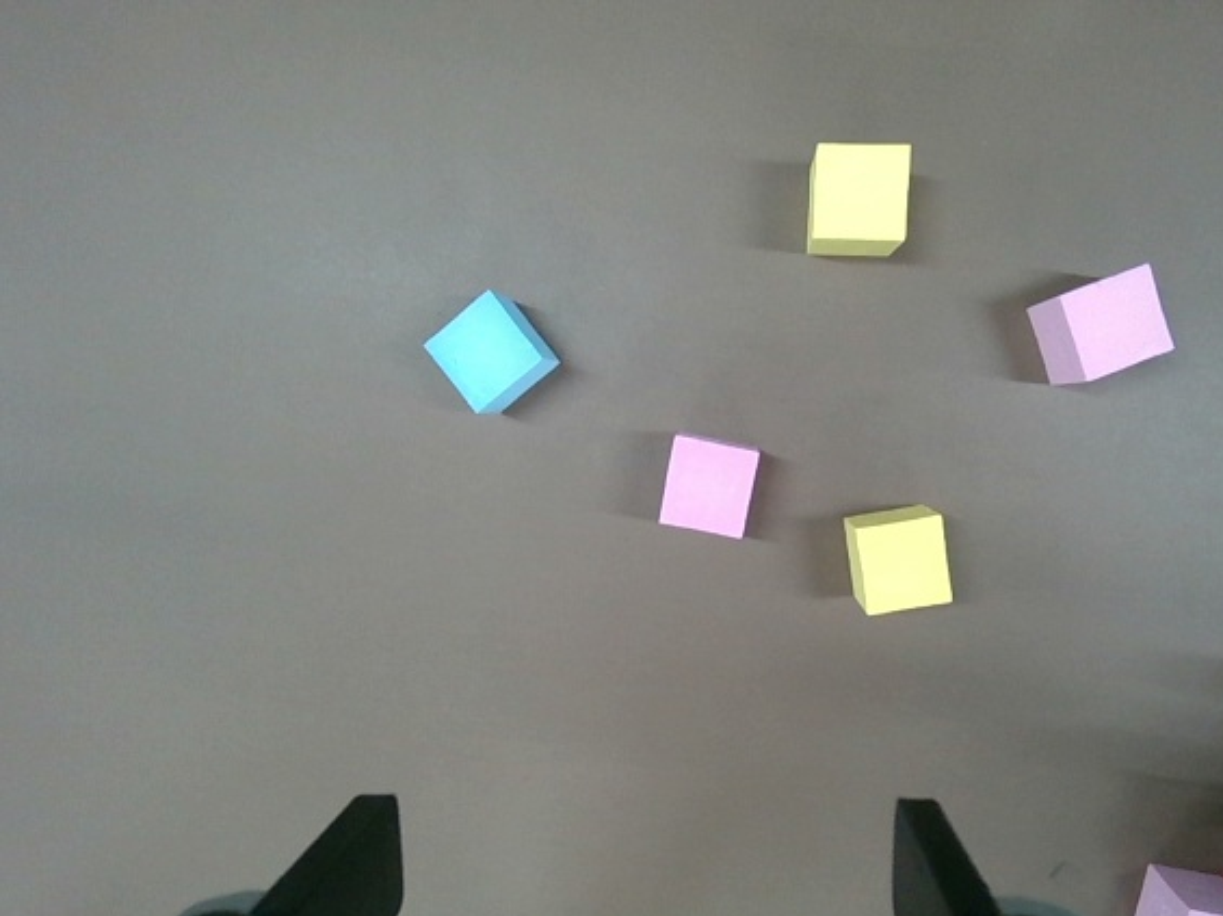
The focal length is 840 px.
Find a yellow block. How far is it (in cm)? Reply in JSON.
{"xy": [897, 551], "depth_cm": 58.1}
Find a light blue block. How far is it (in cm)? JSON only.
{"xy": [492, 356], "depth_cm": 57.3}
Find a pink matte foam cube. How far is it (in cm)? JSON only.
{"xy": [1105, 325], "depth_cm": 54.9}
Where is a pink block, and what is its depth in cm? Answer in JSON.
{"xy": [1191, 910], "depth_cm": 61.2}
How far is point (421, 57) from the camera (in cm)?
60.3
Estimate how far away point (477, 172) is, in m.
0.614
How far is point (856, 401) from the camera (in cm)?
62.7
